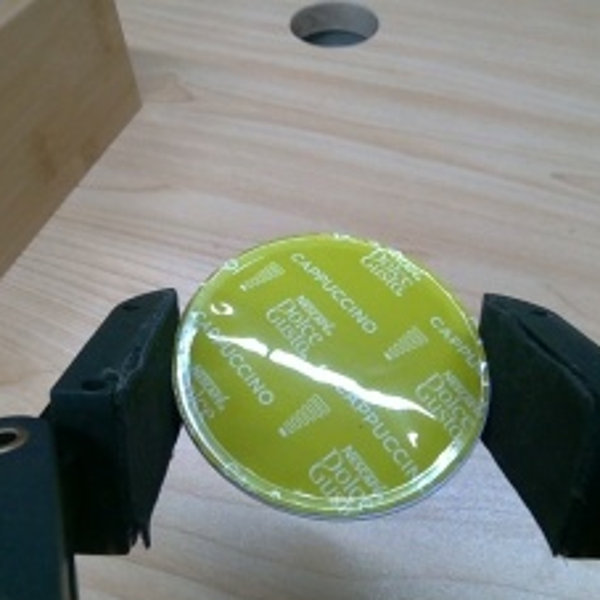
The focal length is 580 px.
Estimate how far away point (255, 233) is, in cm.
23.3
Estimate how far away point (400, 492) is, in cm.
7.5
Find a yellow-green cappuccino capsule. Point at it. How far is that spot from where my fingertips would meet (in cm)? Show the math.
Where the fingertips would meet: pixel (327, 350), depth: about 11.2 cm
Yellow-green cappuccino capsule: pixel (331, 376), depth: about 8.1 cm
Ahead = object depth - fingertip depth = 8.1 - 11.2 = -3.1 cm
Right of the fingertips: about -0.2 cm
Down from the fingertips: about 0.2 cm
Straight-line distance = sqrt(ahead^2 + right^2 + down^2) = sqrt((-3.1)^2 + (-0.2)^2 + 0.2^2) = 3.1 cm
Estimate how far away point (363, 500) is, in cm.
7.5
